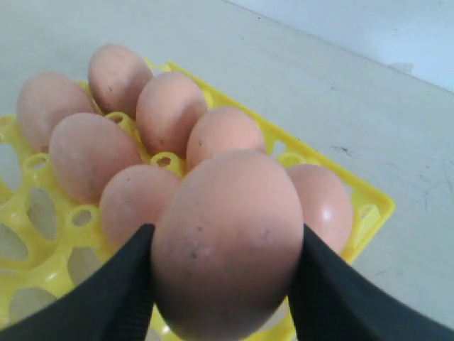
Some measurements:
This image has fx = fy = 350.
Between the speckled brown egg near (120, 74) and the image centre, which has the smaller pixel x-coordinate, the centre or the object? The object
In the camera image, with column numbers increasing rightward, does the speckled brown egg near (120, 74) have a larger or smaller column number than the gripper? Smaller
